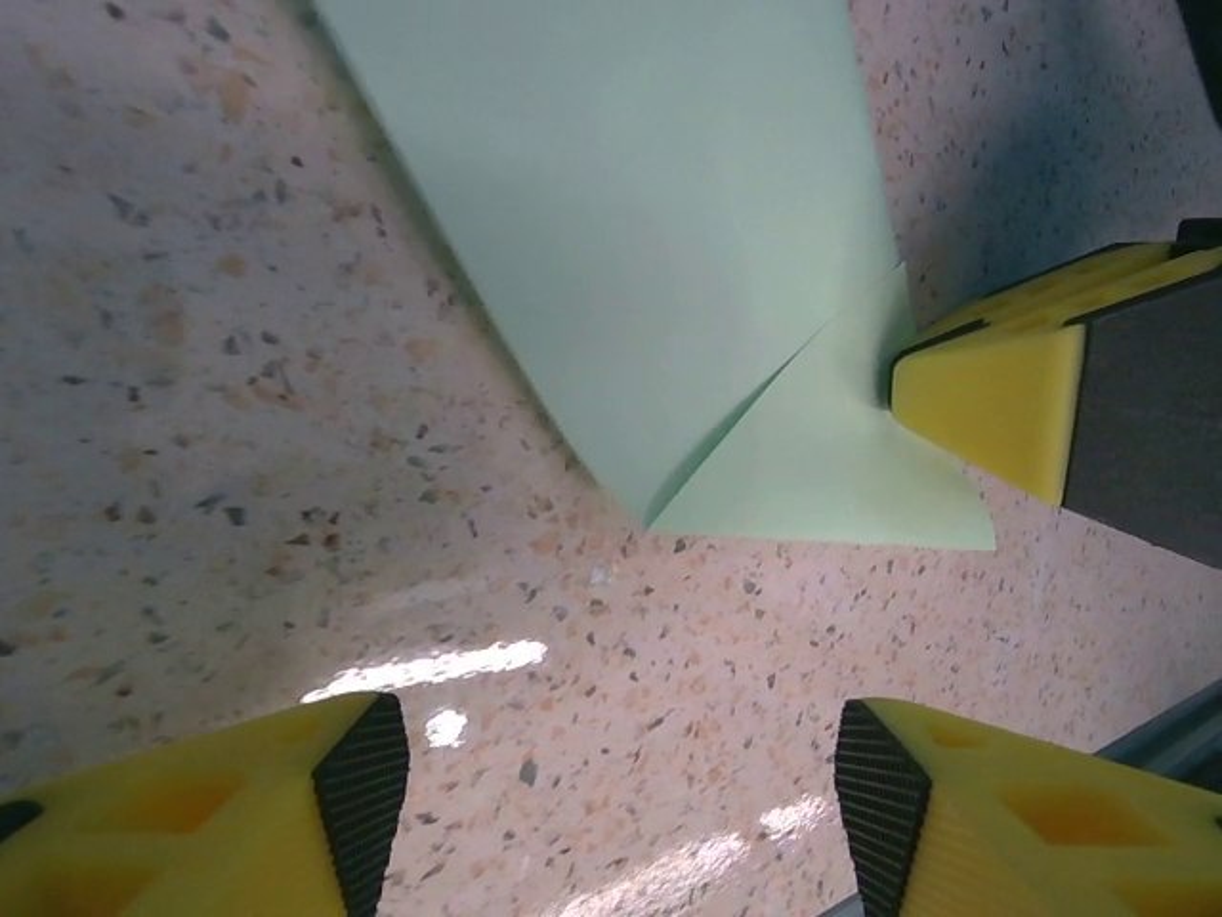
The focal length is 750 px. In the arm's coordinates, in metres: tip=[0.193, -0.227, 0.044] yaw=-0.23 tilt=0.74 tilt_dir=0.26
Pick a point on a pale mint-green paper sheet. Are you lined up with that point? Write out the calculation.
Pale mint-green paper sheet: pixel (646, 176)
Spot straight below the gripper: (485, 642)
Error right in the image: about 0.030 m
Error up in the image: about 0.076 m
Image right, in the arm's axes = (cos(yaw), sin(yaw)) = (cos(-0.23), sin(-0.23)) = (0.974, -0.228)
Image up, in the arm's axes = (-sin(yaw), cos(yaw)) = (0.228, 0.974)
Move = error right * image right + error up * image up = 0.030 * (0.974, -0.228) + 0.076 * (0.228, 0.974) = (0.047, 0.067) m
Goal = tip + move = (0.193, -0.227) + (0.047, 0.067) = (0.240, -0.160) m
Length of the move = sqrt(0.047^2 + 0.067^2) = 0.082 m
Lined up (within 0.02 m)? 0.082 >= 0.02, so no
